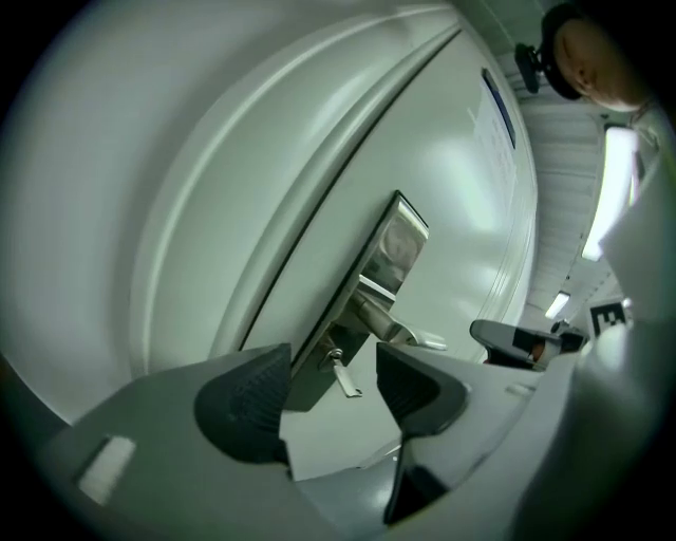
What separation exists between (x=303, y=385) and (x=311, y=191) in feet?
0.669

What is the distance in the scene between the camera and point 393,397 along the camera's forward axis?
7.0 centimetres

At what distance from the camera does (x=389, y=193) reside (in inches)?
5.52

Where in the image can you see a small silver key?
(344,376)

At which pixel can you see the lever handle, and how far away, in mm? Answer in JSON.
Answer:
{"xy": [399, 330], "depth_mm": 115}

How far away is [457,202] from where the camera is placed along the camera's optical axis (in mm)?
187

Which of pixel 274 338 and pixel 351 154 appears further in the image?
pixel 274 338

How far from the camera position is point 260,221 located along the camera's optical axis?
0.102 meters

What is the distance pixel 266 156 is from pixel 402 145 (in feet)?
0.431

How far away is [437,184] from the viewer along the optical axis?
0.162 meters

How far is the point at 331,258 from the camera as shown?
13.7 centimetres

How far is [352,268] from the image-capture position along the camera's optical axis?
14.6 centimetres

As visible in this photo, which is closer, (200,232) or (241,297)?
(200,232)

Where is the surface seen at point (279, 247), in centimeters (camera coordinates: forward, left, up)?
(11.8, 4.6, 1.8)

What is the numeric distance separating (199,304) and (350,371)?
0.639 feet

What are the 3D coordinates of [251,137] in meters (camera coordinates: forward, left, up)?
(0.076, 0.055, 0.085)

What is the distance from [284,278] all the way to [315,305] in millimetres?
39

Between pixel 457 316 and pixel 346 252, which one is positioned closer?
pixel 346 252

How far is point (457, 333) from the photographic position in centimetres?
33.1

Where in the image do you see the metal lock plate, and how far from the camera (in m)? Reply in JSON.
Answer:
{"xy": [387, 260], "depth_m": 0.152}
